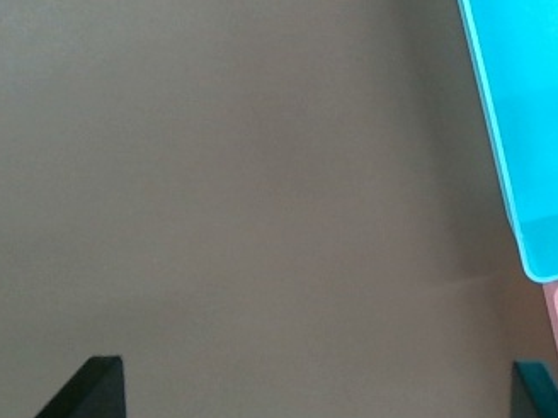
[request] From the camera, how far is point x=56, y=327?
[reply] 63.8 centimetres
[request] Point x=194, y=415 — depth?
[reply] 64.5 centimetres
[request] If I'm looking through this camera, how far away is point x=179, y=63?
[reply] 55.7 centimetres
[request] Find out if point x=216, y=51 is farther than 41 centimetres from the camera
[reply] yes
